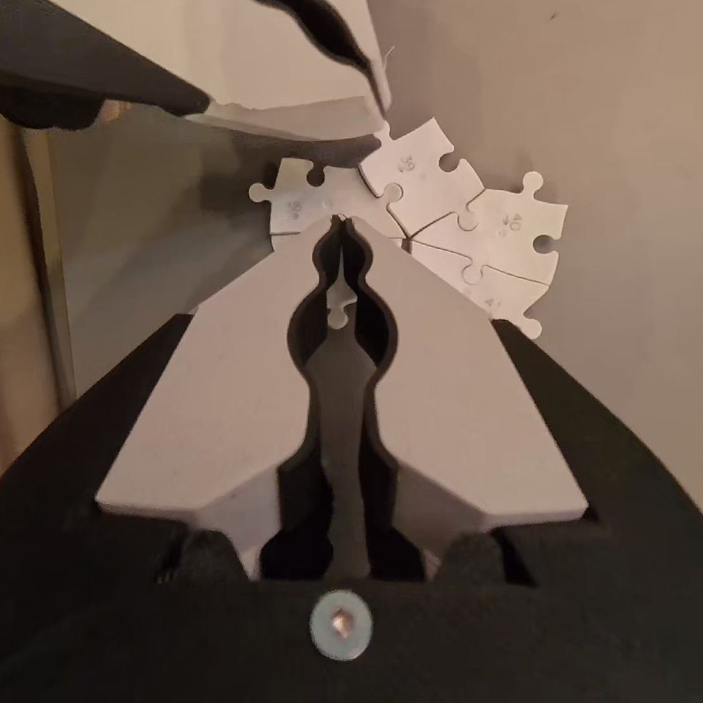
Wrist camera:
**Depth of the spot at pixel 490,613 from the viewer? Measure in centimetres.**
5.6 centimetres.

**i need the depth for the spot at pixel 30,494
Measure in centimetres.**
6.8 centimetres.

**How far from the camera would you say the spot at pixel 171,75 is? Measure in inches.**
3.3 inches.

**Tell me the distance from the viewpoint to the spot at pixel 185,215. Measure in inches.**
6.2 inches.

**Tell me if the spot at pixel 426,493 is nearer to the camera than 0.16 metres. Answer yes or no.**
Yes.

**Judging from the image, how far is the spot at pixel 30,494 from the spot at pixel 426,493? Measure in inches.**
2.0 inches.

